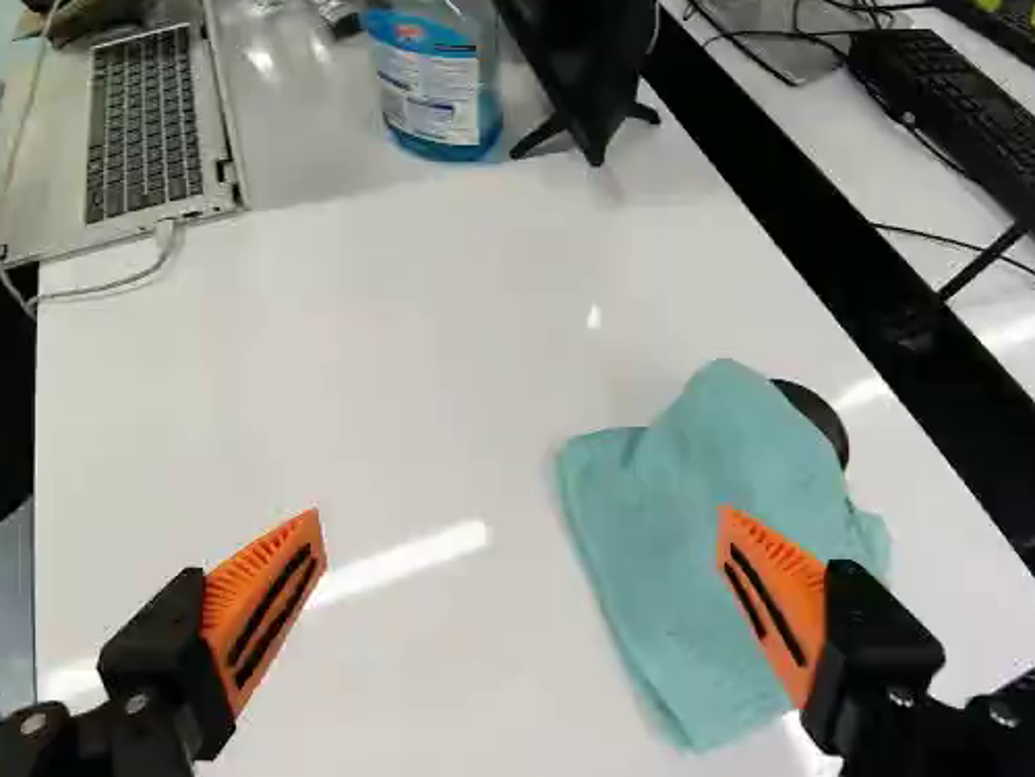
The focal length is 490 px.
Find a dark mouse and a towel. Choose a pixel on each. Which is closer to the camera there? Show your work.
Dark mouse: at (812, 398), depth ≈ 36.5 cm
Towel: at (646, 492), depth ≈ 30.8 cm
Compare the depths: 30.8 < 36.5
Answer: towel
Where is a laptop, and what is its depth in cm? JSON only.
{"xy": [125, 154], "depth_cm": 45.3}
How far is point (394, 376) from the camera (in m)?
0.373
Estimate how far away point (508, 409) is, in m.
0.362
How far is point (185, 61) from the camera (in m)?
0.509
